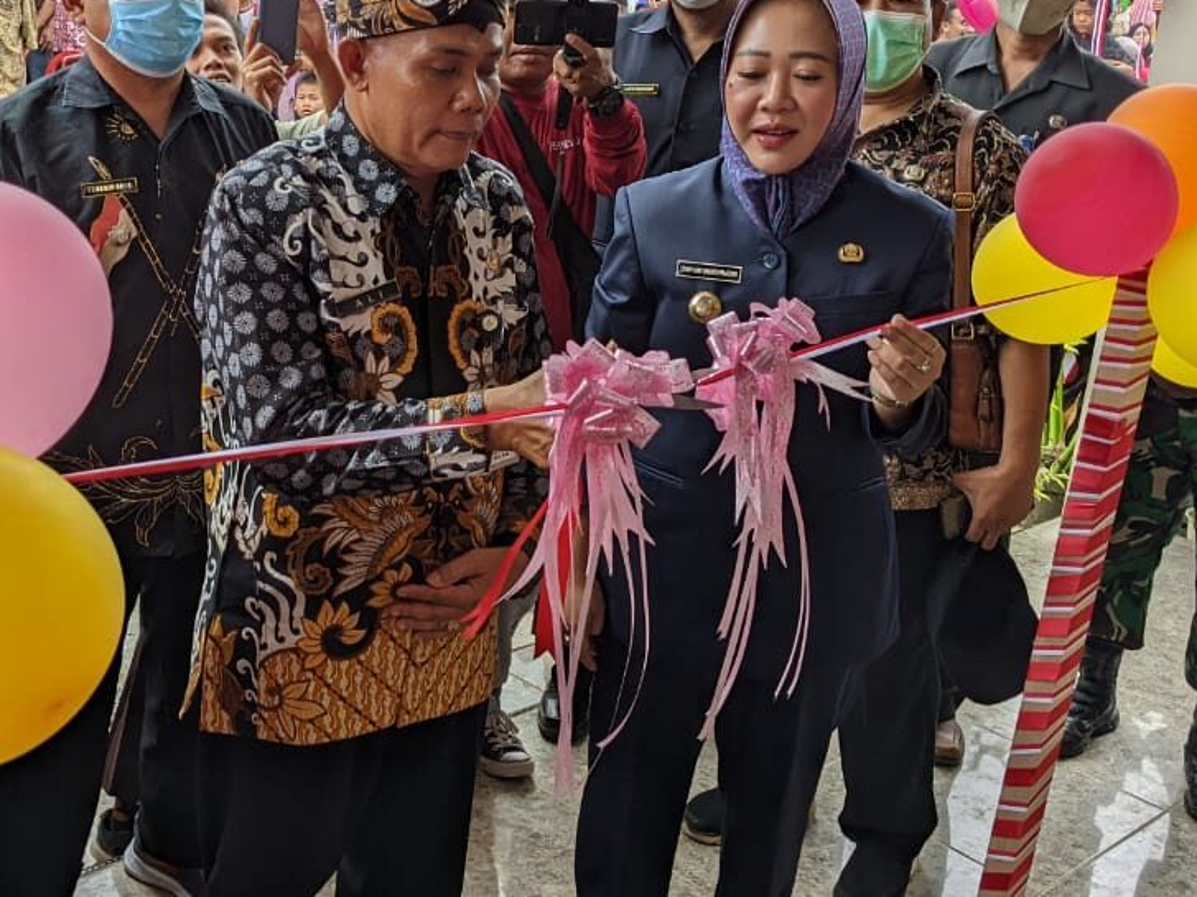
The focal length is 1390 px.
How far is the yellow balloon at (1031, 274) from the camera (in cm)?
221.7
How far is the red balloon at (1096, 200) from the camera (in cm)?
184.9
